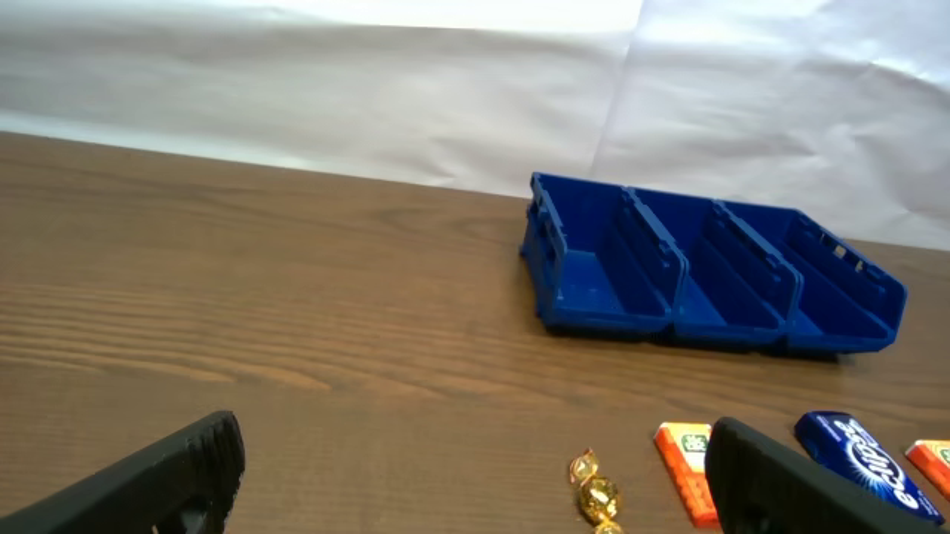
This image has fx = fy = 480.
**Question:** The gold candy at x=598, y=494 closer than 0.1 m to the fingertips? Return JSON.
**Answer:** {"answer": false}

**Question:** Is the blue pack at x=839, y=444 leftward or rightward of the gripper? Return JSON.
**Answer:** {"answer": "right"}

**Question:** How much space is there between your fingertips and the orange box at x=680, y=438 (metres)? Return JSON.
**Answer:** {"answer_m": 0.264}

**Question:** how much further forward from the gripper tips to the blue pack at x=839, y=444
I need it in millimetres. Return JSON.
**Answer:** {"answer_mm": 167}

